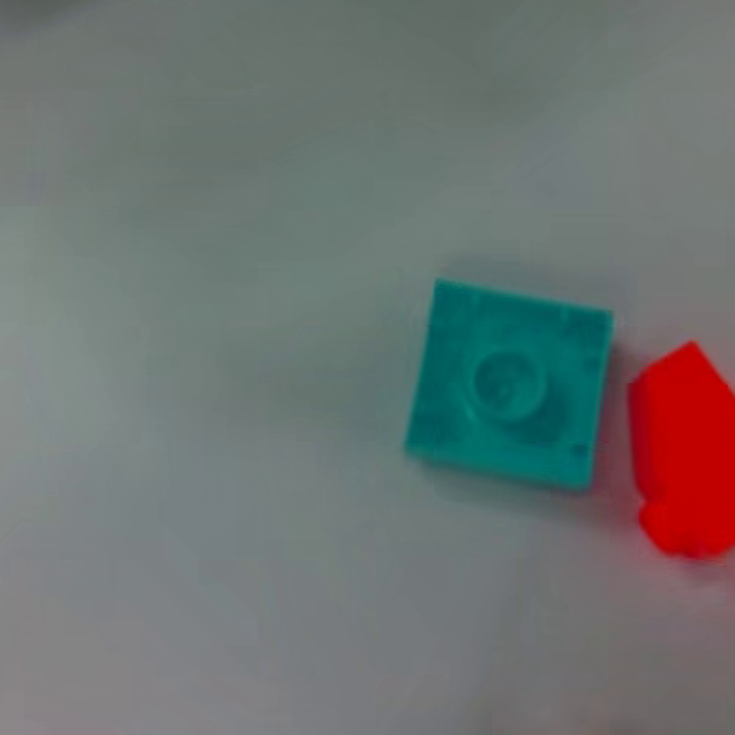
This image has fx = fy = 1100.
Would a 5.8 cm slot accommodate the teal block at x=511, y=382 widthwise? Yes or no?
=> Yes
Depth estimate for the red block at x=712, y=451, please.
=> That's 19.0 cm.
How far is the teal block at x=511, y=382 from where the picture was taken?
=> It's about 20.3 cm away.
